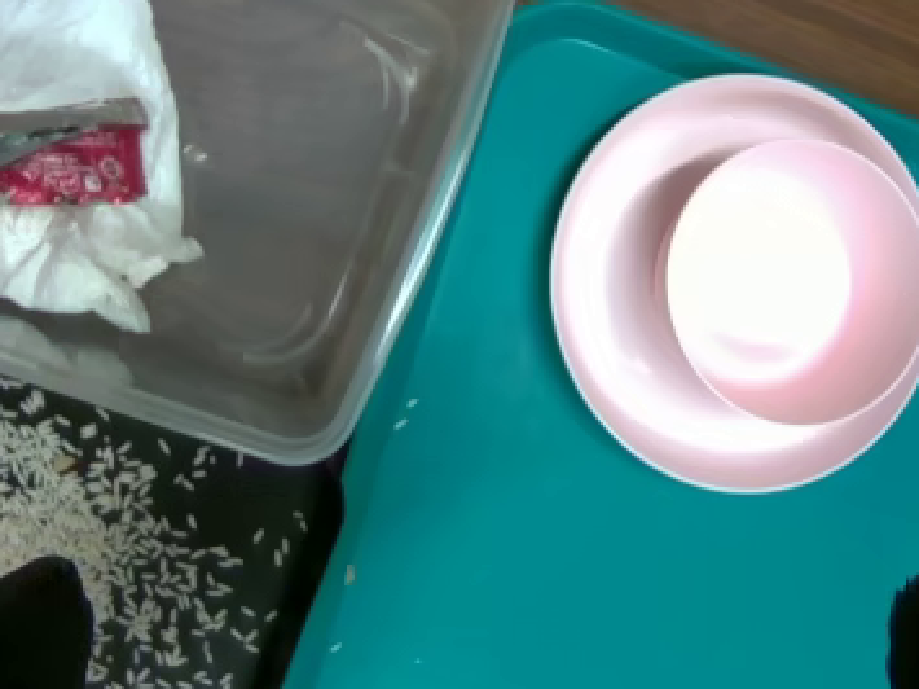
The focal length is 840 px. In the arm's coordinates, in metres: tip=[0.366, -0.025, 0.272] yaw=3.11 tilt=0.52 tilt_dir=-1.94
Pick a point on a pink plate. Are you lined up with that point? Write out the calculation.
Pink plate: pixel (702, 439)
Going straight down, the gripper lands at: (374, 403)
Gap right in the picture ≈ 0.147 m
Gap up in the picture ≈ -0.016 m
Picture right, in the arm's axes = (cos(yaw), sin(yaw)) = (cos(3.11), sin(3.11)) = (-1.000, 0.032)
Picture up, in the arm's axes = (-sin(yaw), cos(yaw)) = (-0.032, -1.000)
Move = gap right × picture right + gap up × picture up = 0.147 × (-1.000, 0.032) + (-0.016) × (-0.032, -1.000) = (-0.146, 0.021) m
Goal = tip + move = (0.366, -0.025) + (-0.146, 0.021) = (0.220, -0.004) m
Length of the move = √((-0.146)² + 0.021²) = 0.148 m
Lined up (within 0.02 m)? 0.148 ≥ 0.02, so no
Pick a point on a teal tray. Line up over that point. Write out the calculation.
Teal tray: pixel (586, 615)
Going straight down, the gripper lands at: (374, 403)
Gap right in the picture ≈ 0.096 m
Gap up in the picture ≈ -0.097 m
Picture right, in the arm's axes = (cos(yaw), sin(yaw)) = (cos(3.11), sin(3.11)) = (-1.000, 0.032)
Picture up, in the arm's axes = (-sin(yaw), cos(yaw)) = (-0.032, -1.000)
Move = gap right × picture right + gap up × picture up = 0.096 × (-1.000, 0.032) + (-0.097) × (-0.032, -1.000) = (-0.093, 0.100) m
Goal = tip + move = (0.366, -0.025) + (-0.093, 0.100) = (0.273, 0.075) m
Length of the move = √((-0.093)² + 0.100²) = 0.137 m
Lined up before moving (within 0.02 m)? 0.137 ≥ 0.02, so no
